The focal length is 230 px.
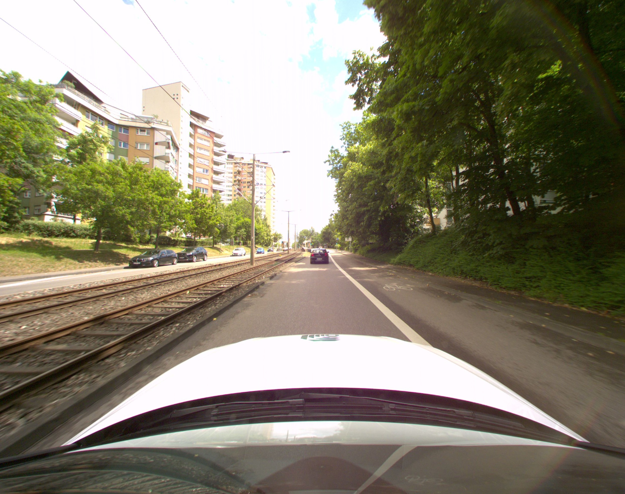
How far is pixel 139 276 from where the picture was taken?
11880mm

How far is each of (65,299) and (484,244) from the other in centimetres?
1424

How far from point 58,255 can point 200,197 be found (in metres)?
20.7

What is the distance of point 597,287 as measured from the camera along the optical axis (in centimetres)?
510

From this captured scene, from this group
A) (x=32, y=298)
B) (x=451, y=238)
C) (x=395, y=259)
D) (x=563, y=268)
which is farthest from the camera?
(x=395, y=259)

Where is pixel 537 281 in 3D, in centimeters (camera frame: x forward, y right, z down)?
(640, 603, 98)

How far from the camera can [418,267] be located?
45.0ft

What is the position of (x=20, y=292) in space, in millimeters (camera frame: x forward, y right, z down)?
(7381, -9351, 1471)

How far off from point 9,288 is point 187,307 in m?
9.08

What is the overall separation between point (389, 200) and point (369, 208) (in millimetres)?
1669

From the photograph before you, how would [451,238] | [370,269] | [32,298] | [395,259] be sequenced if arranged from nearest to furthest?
[32,298] < [451,238] < [370,269] < [395,259]

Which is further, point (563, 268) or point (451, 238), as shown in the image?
point (451, 238)

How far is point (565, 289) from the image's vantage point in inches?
226

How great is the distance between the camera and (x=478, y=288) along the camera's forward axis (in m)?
7.69

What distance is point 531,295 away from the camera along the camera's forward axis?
6.44 m

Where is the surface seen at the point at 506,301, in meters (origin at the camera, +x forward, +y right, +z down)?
(5.86, 4.76, 1.37)

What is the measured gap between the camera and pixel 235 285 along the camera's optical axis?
1006 cm

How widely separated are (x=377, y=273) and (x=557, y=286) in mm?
7846

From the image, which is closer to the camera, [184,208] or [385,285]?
[385,285]

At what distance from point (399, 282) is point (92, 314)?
9936 millimetres

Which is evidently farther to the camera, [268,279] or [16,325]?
[268,279]

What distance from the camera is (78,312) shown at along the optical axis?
5.66 meters

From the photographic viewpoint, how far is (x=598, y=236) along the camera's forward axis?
6.54 m
